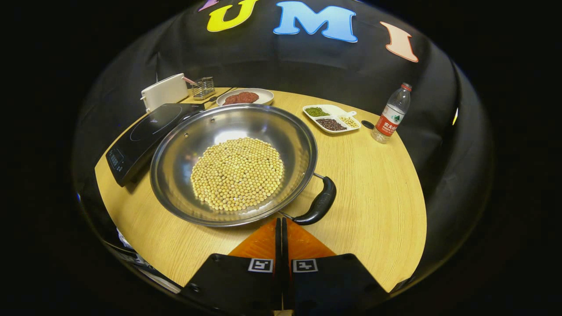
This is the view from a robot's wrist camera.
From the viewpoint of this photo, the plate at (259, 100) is 48.5 cm away.
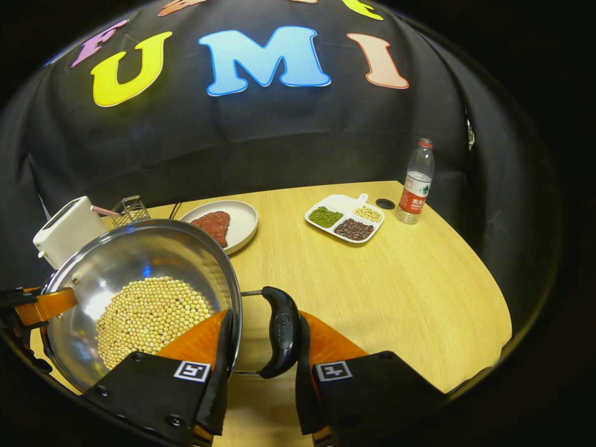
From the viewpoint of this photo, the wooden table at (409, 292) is 28.7 cm away.
